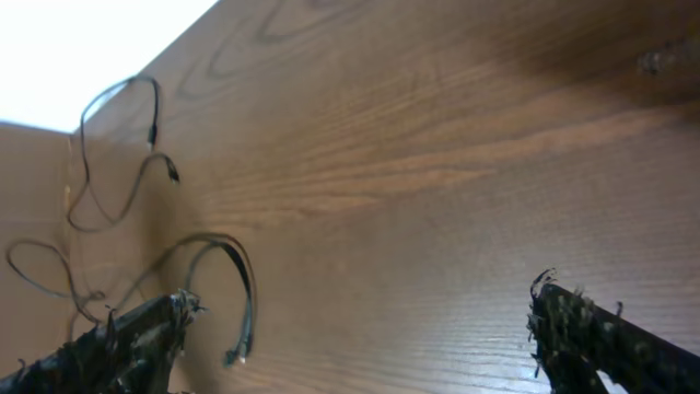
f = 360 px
- I need to know which of the spot at pixel x=53, y=142 and the spot at pixel x=305, y=206 is farther from the camera.
- The spot at pixel x=53, y=142 is deeper.
- I need to know which of the spot at pixel x=413, y=87 and the spot at pixel x=618, y=84 is farther from the camera.
- The spot at pixel x=413, y=87 is deeper.
- I need to know which of the spot at pixel x=617, y=122 and the spot at pixel x=103, y=297 is farther from the camera.
- The spot at pixel x=103, y=297 is deeper.
- Need depth of the spot at pixel x=277, y=218 from the camera.
- I'd estimate 41.2 cm.
- Kindly provide the distance between the spot at pixel x=103, y=297 and the spot at pixel x=618, y=84.
- I get 84.5 cm.
